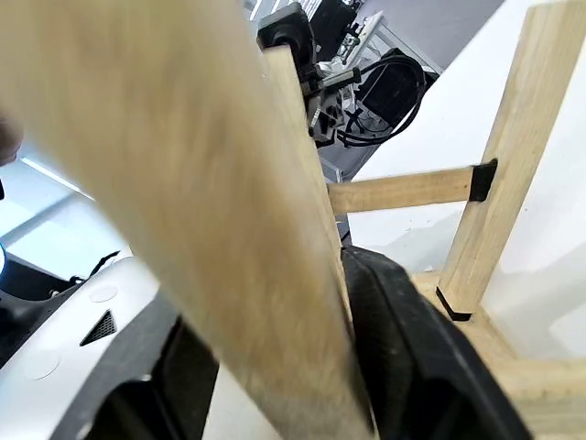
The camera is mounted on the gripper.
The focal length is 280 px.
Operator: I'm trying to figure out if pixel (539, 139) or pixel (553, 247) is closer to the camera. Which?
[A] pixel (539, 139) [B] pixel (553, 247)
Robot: A
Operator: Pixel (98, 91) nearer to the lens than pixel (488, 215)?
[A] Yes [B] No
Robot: A
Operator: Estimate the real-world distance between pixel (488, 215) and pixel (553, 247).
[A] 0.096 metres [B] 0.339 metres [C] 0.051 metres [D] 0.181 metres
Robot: A
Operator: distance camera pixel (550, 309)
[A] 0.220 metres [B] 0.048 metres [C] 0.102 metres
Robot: A
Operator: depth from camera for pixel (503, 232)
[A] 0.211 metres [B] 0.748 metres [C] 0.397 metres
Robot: A
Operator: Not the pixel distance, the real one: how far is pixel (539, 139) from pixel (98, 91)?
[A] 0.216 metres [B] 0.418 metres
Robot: A
